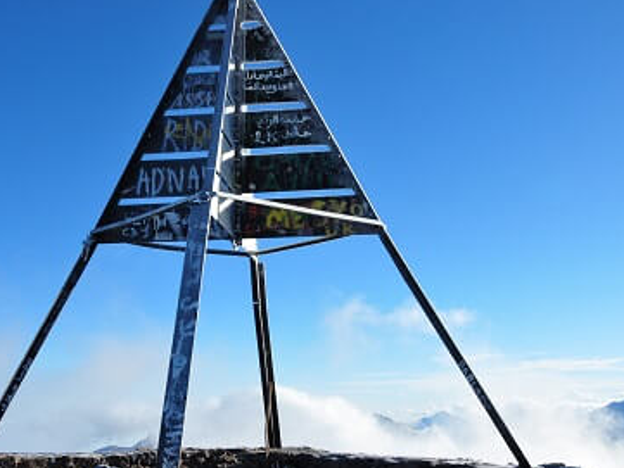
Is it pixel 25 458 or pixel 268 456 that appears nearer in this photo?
pixel 25 458

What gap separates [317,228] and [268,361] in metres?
2.56

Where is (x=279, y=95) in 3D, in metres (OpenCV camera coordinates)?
(-0.43, -1.81, 10.15)

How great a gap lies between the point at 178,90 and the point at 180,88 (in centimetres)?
3

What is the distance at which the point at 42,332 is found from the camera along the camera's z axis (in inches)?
362

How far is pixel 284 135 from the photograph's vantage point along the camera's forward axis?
999cm

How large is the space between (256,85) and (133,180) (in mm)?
2055

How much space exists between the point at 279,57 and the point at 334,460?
17.2 ft

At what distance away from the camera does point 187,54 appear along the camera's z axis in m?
10.1

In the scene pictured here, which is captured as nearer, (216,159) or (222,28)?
(216,159)

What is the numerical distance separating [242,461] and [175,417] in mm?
3752

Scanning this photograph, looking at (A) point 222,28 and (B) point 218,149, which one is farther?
(A) point 222,28

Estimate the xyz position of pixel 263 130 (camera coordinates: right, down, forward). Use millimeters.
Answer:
(-633, -1351, 10089)

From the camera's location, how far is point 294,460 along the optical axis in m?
10.3

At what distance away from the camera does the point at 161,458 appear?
6894 millimetres

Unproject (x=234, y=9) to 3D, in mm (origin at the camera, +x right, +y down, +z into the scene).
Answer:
(-997, -2874, 9885)

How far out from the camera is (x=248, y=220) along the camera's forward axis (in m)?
9.78

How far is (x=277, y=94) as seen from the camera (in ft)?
33.3

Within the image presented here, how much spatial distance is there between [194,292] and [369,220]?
108 inches

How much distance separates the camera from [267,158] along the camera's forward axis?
995 cm

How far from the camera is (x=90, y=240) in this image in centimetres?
969
